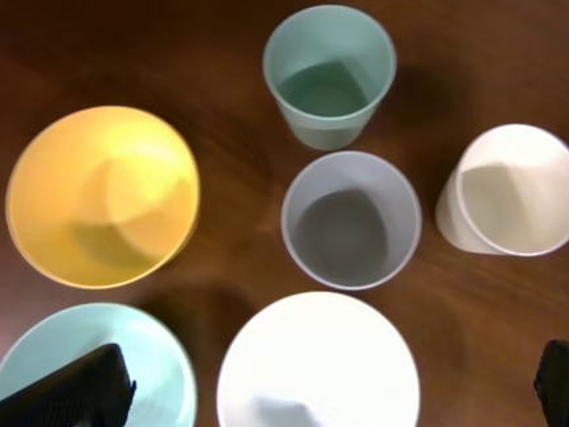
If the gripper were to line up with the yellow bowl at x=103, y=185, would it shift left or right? Left.
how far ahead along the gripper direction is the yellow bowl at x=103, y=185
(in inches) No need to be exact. 9 inches.
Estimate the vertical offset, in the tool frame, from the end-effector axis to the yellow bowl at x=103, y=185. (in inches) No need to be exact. 2 inches down.
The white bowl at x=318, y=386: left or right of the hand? Left.
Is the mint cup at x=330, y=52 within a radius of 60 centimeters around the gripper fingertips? Yes.
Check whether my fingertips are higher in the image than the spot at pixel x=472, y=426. Yes.
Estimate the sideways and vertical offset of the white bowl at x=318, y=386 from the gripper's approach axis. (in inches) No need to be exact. 1 inch left / 6 inches down.
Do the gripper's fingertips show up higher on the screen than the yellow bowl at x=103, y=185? No.
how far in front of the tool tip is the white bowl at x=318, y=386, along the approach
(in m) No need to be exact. 0.14 meters.
